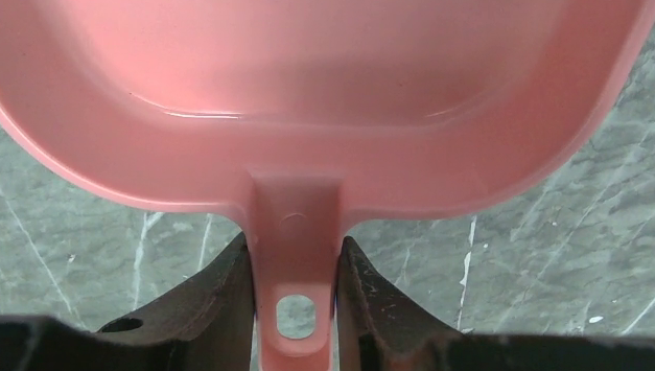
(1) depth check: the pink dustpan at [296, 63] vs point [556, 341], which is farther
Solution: The pink dustpan at [296, 63]
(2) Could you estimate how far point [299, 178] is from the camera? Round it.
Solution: 12 cm
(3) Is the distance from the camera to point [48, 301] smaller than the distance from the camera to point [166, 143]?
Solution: No
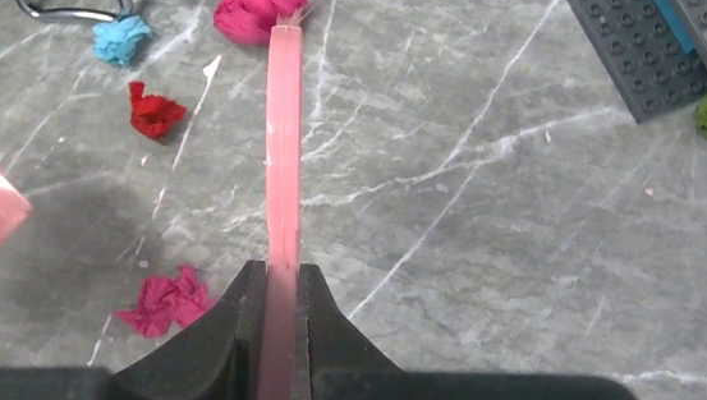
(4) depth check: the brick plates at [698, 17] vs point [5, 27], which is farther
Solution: Point [5, 27]
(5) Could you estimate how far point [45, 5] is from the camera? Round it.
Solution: 46 cm
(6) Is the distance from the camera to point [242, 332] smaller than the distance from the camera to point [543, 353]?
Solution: Yes
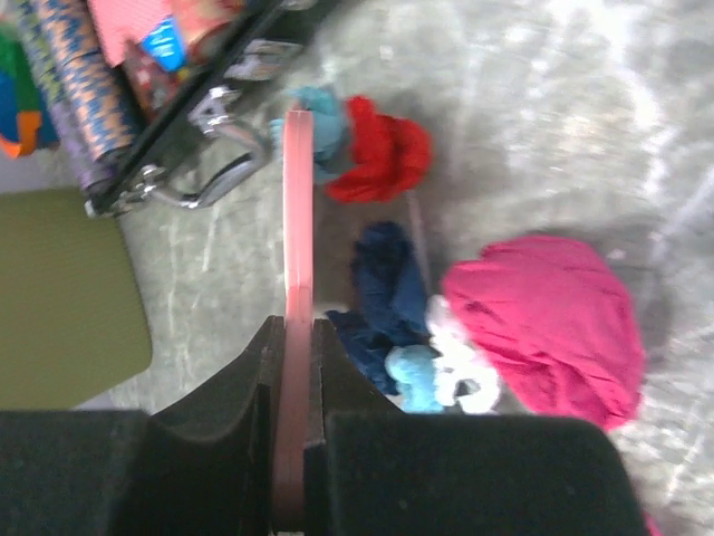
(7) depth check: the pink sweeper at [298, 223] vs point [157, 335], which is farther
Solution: Point [157, 335]
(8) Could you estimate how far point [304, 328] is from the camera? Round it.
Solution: 12 cm
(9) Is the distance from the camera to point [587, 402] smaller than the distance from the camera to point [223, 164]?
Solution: Yes
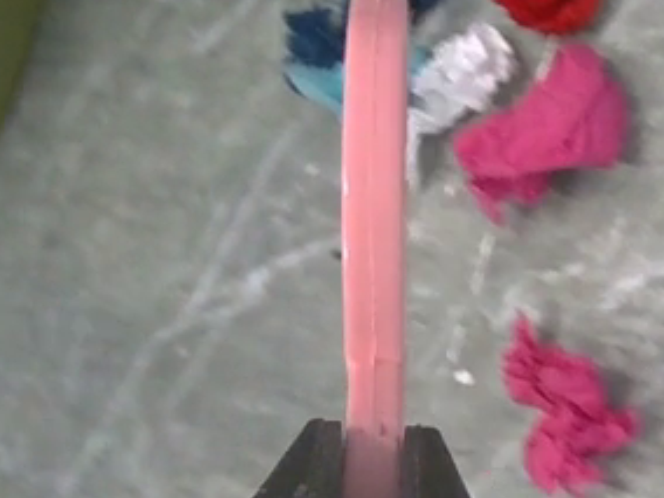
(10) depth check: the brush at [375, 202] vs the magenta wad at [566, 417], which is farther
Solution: The magenta wad
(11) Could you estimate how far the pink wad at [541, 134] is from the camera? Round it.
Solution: 39 cm
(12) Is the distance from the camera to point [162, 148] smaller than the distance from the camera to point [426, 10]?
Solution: No
